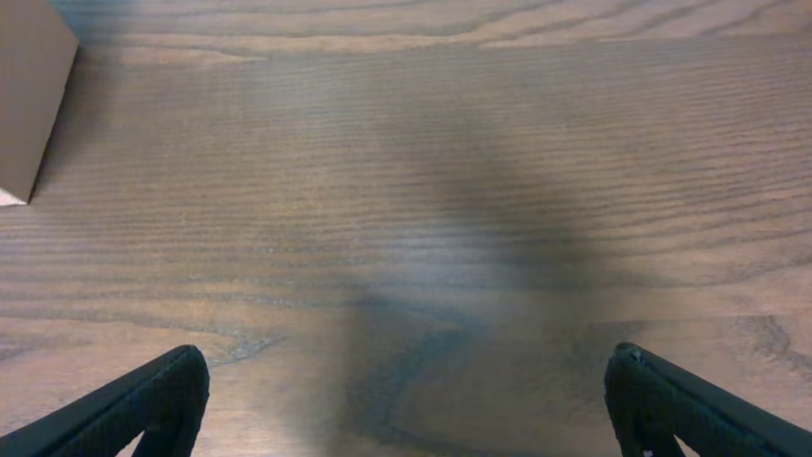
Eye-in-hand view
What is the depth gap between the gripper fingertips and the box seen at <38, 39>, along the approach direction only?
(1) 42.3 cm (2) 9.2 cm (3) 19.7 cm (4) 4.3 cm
3
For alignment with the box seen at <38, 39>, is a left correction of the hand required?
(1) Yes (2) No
1
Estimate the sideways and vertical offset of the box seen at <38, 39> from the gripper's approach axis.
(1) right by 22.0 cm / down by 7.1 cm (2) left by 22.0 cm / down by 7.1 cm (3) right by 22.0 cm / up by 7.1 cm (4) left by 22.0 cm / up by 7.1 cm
4
